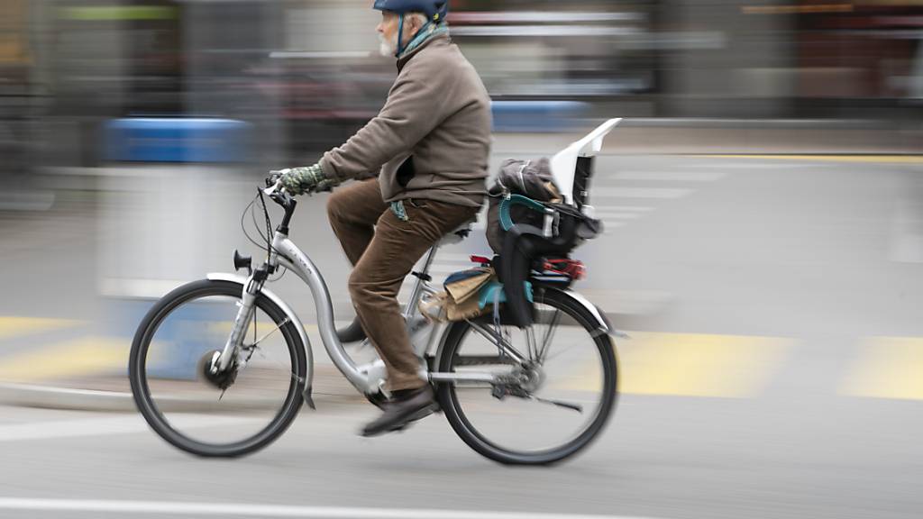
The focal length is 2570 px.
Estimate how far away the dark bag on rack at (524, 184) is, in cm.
893.0
